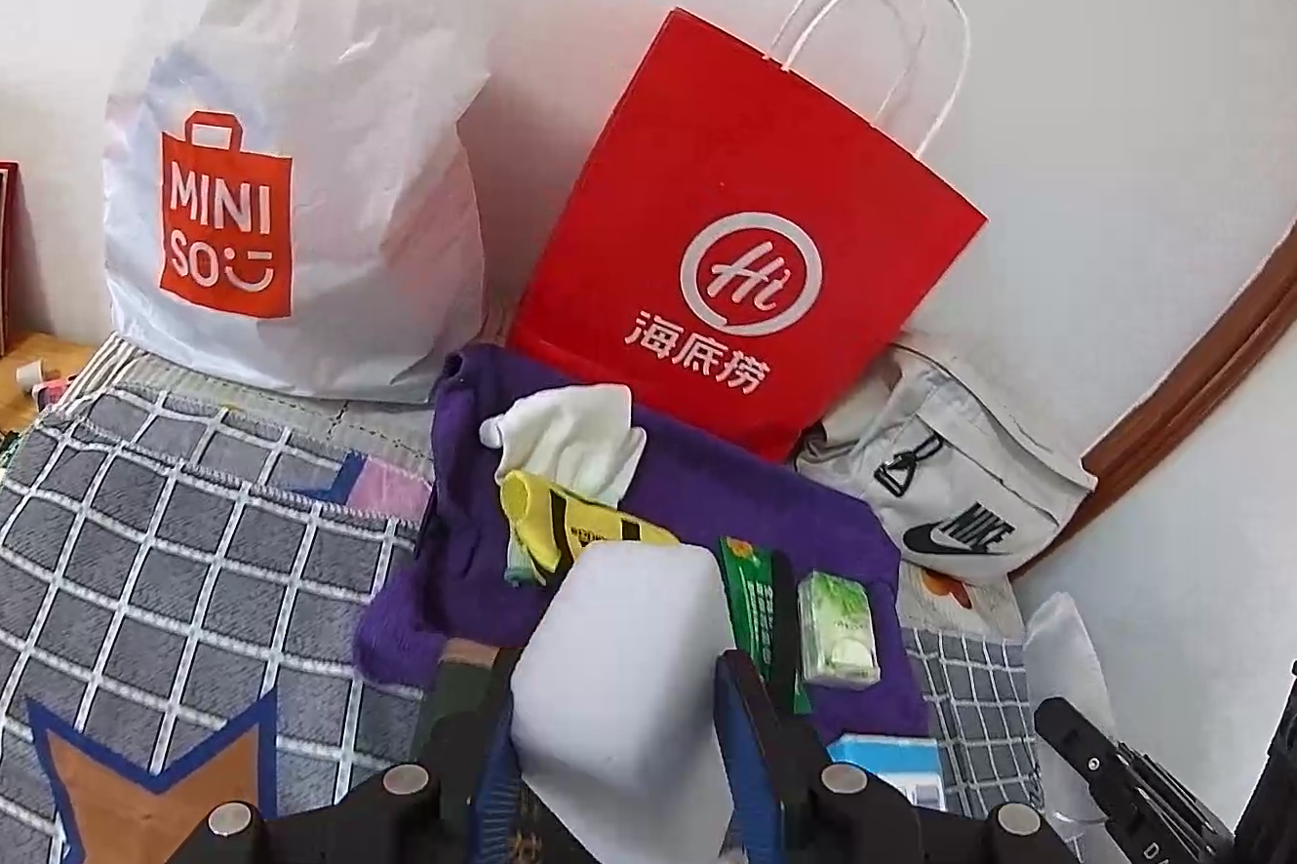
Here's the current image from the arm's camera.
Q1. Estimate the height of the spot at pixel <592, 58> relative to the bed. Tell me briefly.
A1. The spot at pixel <592, 58> is 21.2 cm above the bed.

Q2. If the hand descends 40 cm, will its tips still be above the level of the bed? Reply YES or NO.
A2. NO

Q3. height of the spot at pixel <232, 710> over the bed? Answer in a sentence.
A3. Relative to the bed, the height of the spot at pixel <232, 710> is 0.0 cm.

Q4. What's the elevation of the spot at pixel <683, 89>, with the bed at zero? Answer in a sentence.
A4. Relative to the bed, the height of the spot at pixel <683, 89> is 23.3 cm.

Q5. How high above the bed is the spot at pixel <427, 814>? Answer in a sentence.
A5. Measured up from the bed, the spot at pixel <427, 814> is at 19.1 cm.

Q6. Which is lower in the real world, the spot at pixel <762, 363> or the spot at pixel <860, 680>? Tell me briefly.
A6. The one that's lower is the spot at pixel <860, 680>.

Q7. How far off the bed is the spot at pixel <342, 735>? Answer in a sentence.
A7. Measured up from the bed, the spot at pixel <342, 735> is at 0.0 cm.

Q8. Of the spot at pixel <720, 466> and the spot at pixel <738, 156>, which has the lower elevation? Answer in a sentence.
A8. Of the spot at pixel <720, 466> and the spot at pixel <738, 156>, the spot at pixel <720, 466> is lower.

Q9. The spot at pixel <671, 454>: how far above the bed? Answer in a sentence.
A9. Relative to the bed, the height of the spot at pixel <671, 454> is 1.7 cm.

